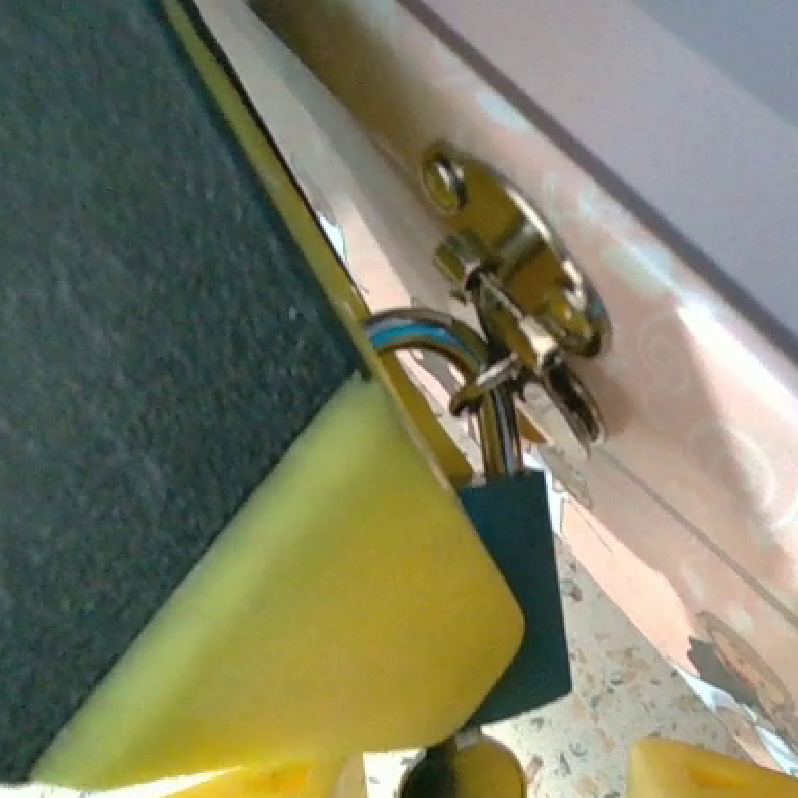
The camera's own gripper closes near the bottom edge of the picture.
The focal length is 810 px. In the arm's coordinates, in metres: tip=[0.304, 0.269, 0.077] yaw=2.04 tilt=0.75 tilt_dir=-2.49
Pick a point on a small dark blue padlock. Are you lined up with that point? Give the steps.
Small dark blue padlock: at (524, 565)
Spot straight below the gripper: (552, 750)
Offset right in the image ≈ 0.006 m (measured in the arm's xy plane; from this camera angle, the point appears left of the landing spot)
Offset up in the image ≈ 0.023 m
Image right, in the arm's axes = (cos(yaw), sin(yaw)) = (cos(2.04), sin(2.04)) = (-0.452, 0.892)
Image up, in the arm's axes = (-sin(yaw), cos(yaw)) = (-0.892, -0.452)
Move = offset right · image right + offset up · image up = 0.006 · (-0.452, 0.892) + 0.023 · (-0.892, -0.452) = (-0.023, -0.005) m
New position = tip + move = (0.304, 0.269) + (-0.023, -0.005) = (0.281, 0.264) m
Distance to move = √((-0.023)² + (-0.005)²) = 0.024 m
Lined up (within 0.02 m)? 0.024 ≥ 0.02, so no
